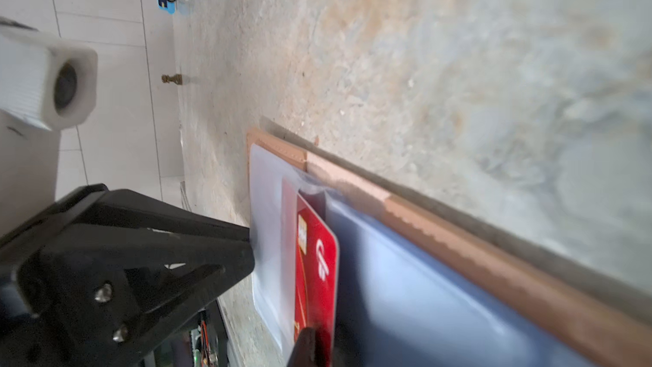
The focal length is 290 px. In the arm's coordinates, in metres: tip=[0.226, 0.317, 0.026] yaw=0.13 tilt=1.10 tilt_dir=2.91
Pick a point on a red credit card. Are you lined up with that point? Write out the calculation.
Red credit card: at (317, 244)
Where the gripper would land if it went straight down: (349, 330)
Gap right in the image ≈ -0.005 m
Gap up in the image ≈ 0.029 m
Image right, in the arm's axes = (cos(yaw), sin(yaw)) = (cos(0.13), sin(0.13)) = (0.992, 0.130)
Image up, in the arm's axes = (-sin(yaw), cos(yaw)) = (-0.130, 0.992)
Move = gap right × image right + gap up × image up = -0.005 × (0.992, 0.130) + 0.029 × (-0.130, 0.992) = (-0.009, 0.028) m
Goal = tip + move = (0.226, 0.317) + (-0.009, 0.028) = (0.217, 0.345) m
Distance to move = √((-0.009)² + 0.028²) = 0.029 m
Lined up (within 0.02 m)? 0.029 ≥ 0.02, so no
